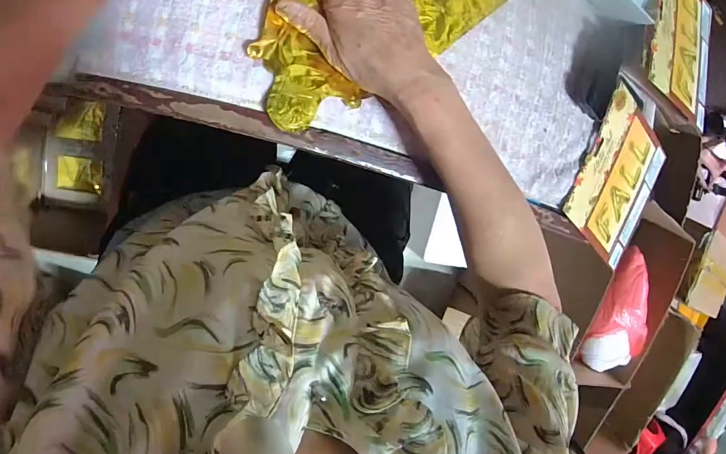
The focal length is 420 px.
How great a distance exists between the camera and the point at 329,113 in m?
0.354

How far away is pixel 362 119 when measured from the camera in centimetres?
36.6

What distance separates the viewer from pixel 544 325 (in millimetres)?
330

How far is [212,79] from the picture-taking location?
1.024 ft

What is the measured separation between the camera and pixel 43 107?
0.849ft

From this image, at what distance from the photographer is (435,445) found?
7.80 inches

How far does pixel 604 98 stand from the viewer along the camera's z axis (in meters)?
0.446

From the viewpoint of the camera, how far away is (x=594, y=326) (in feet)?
3.112

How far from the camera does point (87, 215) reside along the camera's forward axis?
911 mm
